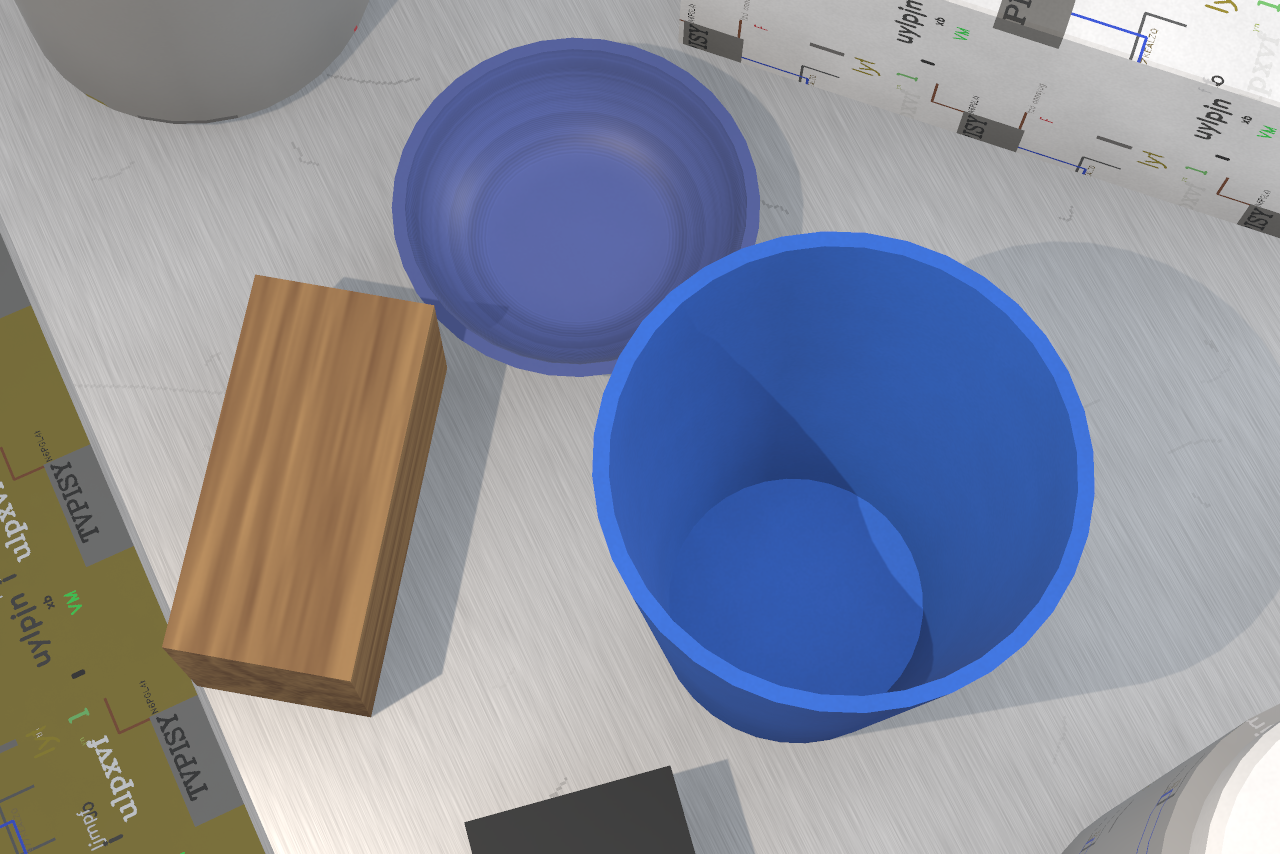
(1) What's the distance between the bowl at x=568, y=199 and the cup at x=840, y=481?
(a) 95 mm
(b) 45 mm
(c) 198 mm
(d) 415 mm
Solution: a
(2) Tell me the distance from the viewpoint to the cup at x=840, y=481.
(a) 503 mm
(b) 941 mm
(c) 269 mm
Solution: a
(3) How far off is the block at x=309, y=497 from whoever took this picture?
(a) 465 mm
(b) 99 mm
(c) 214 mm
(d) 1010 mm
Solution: a
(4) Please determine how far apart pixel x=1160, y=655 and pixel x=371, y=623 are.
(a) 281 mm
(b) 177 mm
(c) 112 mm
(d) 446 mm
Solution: b
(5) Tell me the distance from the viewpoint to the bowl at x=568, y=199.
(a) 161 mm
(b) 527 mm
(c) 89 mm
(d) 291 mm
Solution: b
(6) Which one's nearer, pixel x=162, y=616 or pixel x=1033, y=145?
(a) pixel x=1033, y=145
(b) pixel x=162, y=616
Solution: a
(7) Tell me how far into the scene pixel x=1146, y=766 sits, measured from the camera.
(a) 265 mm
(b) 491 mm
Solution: b
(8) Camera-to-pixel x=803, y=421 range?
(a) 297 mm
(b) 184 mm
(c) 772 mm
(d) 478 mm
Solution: d
